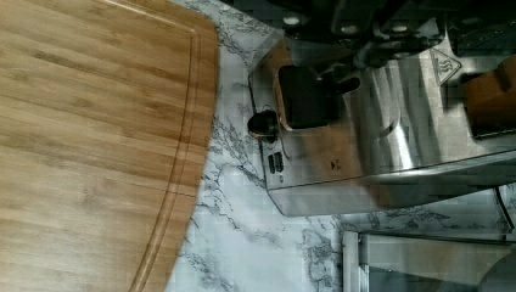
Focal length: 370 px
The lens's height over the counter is 34.4 centimetres.
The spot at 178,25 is 1.8 centimetres above the counter.
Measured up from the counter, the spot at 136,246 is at 1.7 centimetres.
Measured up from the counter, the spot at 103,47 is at 1.8 centimetres.
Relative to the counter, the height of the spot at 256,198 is 0.0 centimetres.
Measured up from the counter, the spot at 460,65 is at 18.7 centimetres.
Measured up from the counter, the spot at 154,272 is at 1.7 centimetres.
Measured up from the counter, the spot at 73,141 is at 1.7 centimetres.
